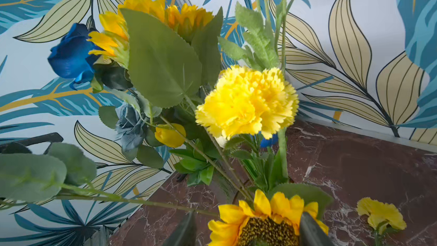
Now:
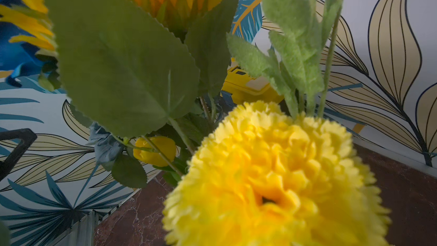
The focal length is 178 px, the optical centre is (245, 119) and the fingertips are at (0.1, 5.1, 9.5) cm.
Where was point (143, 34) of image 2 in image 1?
[169, 41]
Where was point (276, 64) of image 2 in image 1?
[250, 53]
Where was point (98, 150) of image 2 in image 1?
[124, 141]
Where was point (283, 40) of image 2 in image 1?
[251, 36]
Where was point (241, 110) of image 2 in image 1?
[229, 70]
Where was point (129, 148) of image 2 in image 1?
[153, 130]
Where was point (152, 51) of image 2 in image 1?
[173, 51]
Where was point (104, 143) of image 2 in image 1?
[131, 133]
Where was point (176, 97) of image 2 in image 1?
[188, 81]
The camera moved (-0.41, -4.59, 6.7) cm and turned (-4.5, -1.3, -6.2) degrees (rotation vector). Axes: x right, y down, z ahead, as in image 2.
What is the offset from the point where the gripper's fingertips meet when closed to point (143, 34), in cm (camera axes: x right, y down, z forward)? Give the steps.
Match in image 1: (169, 41)
Lens distortion: small
With the camera's turn undone = (169, 41) rotated by (4.5, 1.3, 6.2) degrees = (181, 17)
Shift in x = 181 - 143 = 38 px
Pixels from centre = 181 - 245 = -64 px
Depth = (focal length * move right - pixels from centre * move ahead) / shift = (178 * (-0.41) - (-64) * 6.7) / 38 = (-72.98 - (-428.8)) / 38 = 355.82 / 38 = 9.4 cm
Right of the camera ~ -5.4 cm
Down from the camera ~ -4.2 cm
From the fingertips = (right, down, depth) - fingertips = (-5.4, -4.2, 9.4) - (0.1, 5.1, 9.5) = (-5.5, -9.3, -0.1) cm
Between the fingers? no
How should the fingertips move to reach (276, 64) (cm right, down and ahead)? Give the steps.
Match in image 1: (250, 53)
Lens distortion: small, but non-square pixels can throw off triangulation
Depth by eye ~ 11.0 cm
Right of the camera ~ 1.9 cm
Down from the camera ~ -3.2 cm
From the fingertips = (right, down, depth) - fingertips = (1.9, -3.2, 11.0) - (0.1, 5.1, 9.5) = (1.8, -8.3, 1.5) cm
Between the fingers? no
